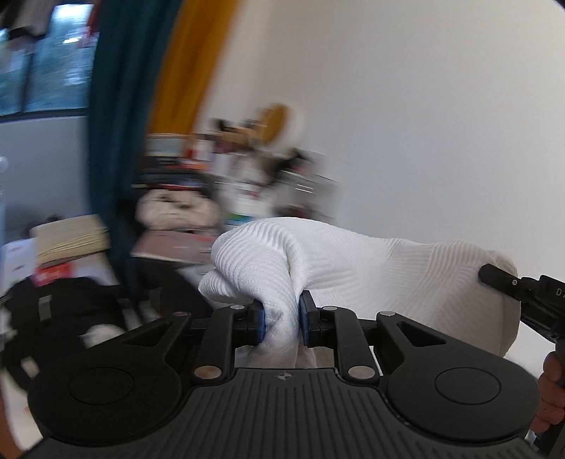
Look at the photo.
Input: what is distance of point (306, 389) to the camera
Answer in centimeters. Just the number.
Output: 5.5
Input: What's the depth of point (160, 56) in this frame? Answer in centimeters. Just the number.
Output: 77.6
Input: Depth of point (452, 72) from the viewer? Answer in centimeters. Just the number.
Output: 52.6
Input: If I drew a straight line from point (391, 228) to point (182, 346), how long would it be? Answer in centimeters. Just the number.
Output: 79.0
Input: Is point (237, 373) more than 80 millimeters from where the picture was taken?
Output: nope
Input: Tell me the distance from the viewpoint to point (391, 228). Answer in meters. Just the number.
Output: 0.774
